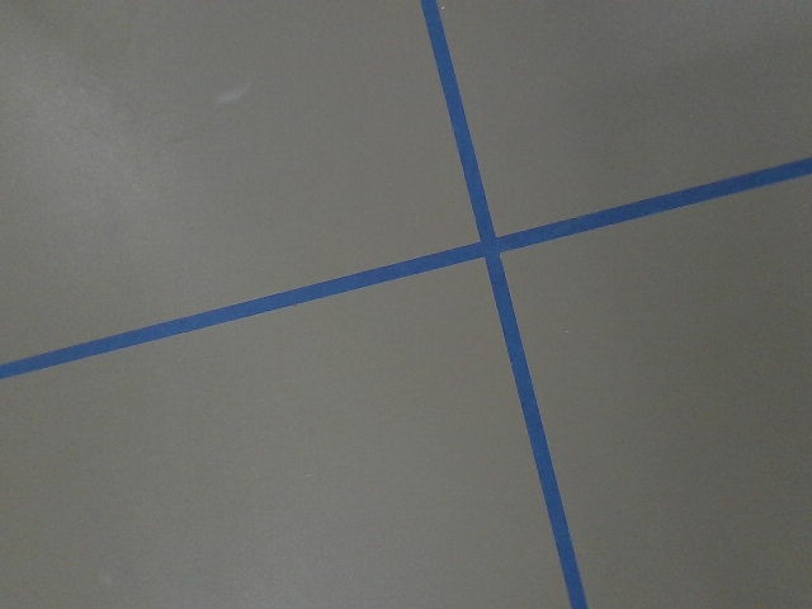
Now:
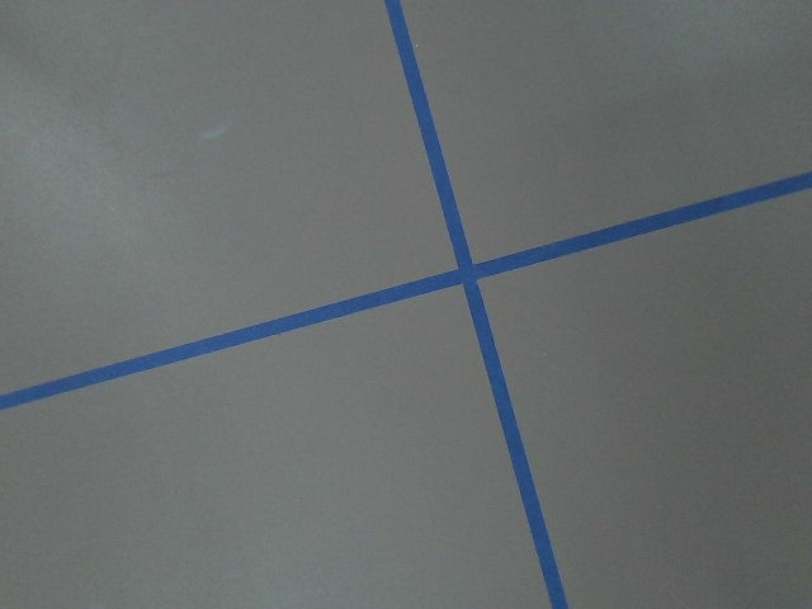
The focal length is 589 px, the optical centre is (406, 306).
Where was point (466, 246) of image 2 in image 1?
[488, 218]
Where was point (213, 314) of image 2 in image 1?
[228, 283]
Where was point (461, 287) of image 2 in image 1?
[483, 260]
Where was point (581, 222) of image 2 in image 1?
[609, 196]
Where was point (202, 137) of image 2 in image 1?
[219, 101]
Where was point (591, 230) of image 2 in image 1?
[619, 204]
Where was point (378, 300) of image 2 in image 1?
[397, 272]
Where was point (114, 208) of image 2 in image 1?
[127, 173]
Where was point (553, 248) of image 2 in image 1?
[579, 221]
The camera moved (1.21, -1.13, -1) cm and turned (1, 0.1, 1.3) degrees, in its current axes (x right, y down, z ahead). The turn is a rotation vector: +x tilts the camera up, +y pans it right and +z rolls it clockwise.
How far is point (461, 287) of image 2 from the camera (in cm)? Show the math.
In image 1: (483, 260)
Lens distortion: small
With the camera's turn undone = (483, 260) rotated by (-1, -0.1, -1.3) degrees = (481, 269)
Disparity in x = 481 - 461 = 20 px
Pixels from centre = 481 - 406 = 75 px
Depth = (focal length * move right - pixels from centre * move ahead) / disparity = (589 * 1.21 - 75 * (-1)) / 20 = (712.69 - (-75)) / 20 = 787.69 / 20 = 39.4 cm
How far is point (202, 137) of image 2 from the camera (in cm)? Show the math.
In image 1: (219, 101)
Lens distortion: small
With the camera's turn undone = (219, 101) rotated by (-1, -0.1, -1.3) degrees = (214, 117)
Disparity in y = 117 - 137 = -20 px
Pixels from centre = 117 - 306 = -189 px
Depth = (focal length * move down - pixels from centre * move ahead) / disparity = (589 * (-1.13) - (-189) * (-1)) / (-20) = (-665.57 - 189) / (-20) = -854.57 / (-20) = 42.7 cm
